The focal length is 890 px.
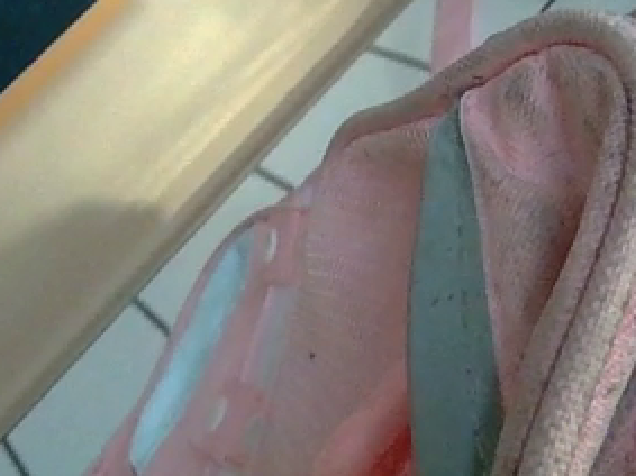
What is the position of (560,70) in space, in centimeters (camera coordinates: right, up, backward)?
(2.9, 2.0, -10.4)

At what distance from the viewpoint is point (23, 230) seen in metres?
0.504

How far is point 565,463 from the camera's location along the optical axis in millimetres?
76

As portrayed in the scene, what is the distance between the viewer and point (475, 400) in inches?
3.49

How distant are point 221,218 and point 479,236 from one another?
41.9 centimetres

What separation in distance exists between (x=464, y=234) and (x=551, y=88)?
21 millimetres

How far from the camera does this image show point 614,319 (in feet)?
0.268

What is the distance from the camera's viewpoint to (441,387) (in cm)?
9.3

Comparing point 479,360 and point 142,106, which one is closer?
point 479,360

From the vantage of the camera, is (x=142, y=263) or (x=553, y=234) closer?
(x=553, y=234)

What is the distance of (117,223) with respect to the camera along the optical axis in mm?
528

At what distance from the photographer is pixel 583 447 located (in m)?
0.077

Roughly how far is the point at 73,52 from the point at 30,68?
0.075ft

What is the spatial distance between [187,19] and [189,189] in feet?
0.319

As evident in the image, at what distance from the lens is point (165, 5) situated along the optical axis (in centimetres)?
50.6

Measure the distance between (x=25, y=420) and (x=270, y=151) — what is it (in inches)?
7.80

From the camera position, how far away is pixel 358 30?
1.829 ft

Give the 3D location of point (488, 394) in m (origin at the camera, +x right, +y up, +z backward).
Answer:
(0.017, -0.016, -0.088)

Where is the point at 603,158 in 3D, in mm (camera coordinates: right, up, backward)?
(30, 8, -91)

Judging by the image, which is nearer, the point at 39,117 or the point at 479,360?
the point at 479,360
